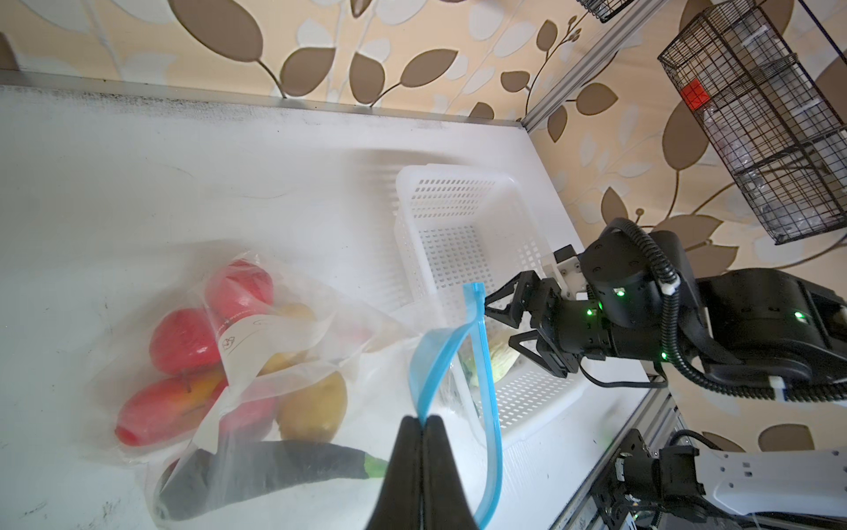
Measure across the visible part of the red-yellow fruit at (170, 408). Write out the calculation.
Actual size ≈ 4.8 cm
Edges: (162, 380), (179, 436)
Size in pixels = √((179 - 162)² + (436 - 380)²) = 59 px
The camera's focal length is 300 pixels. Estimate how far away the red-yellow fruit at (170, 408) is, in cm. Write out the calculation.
Distance from the camera = focal length · actual size / size in pixels = 300 · 4.8 / 59 = 24.4 cm
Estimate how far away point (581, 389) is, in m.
0.42
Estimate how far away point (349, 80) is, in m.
0.51
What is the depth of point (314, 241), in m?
0.41
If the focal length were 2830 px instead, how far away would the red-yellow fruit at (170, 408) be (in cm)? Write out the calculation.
Distance from the camera = focal length · actual size / size in pixels = 2830 · 4.8 / 59 = 230.2 cm
